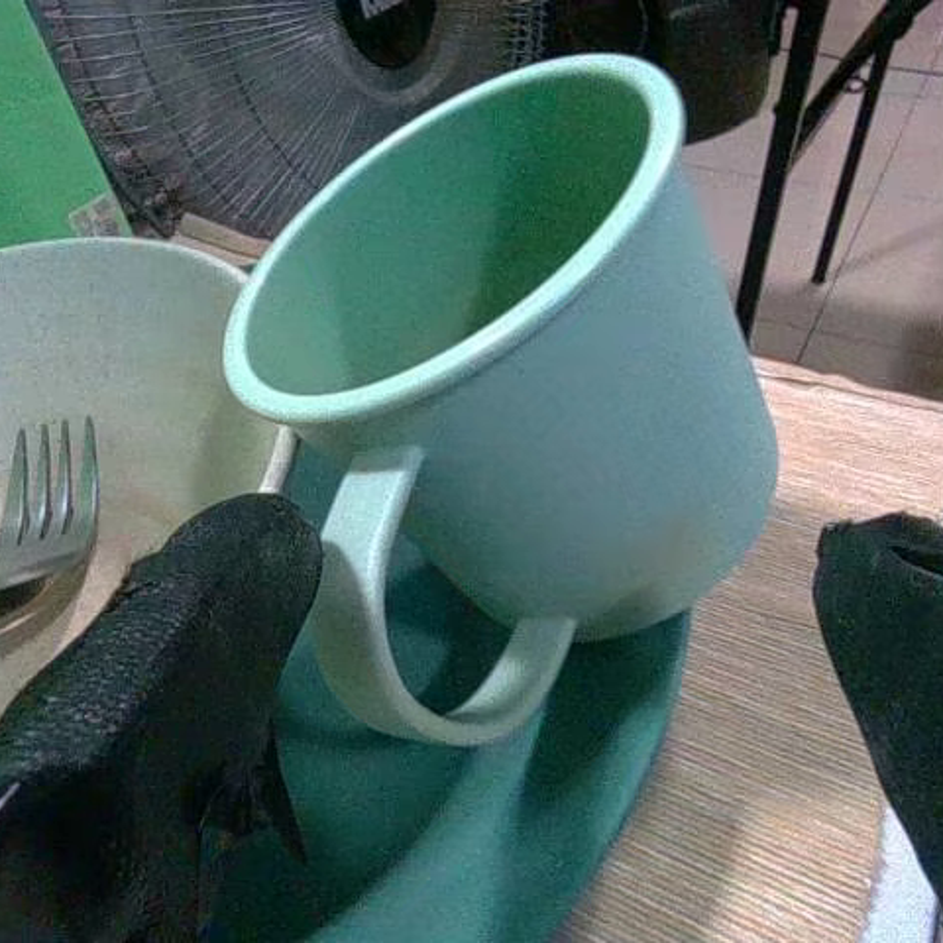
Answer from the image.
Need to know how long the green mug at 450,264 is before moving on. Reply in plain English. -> 10.0 centimetres or so.
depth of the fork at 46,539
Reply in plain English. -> 19.6 centimetres, roughly.
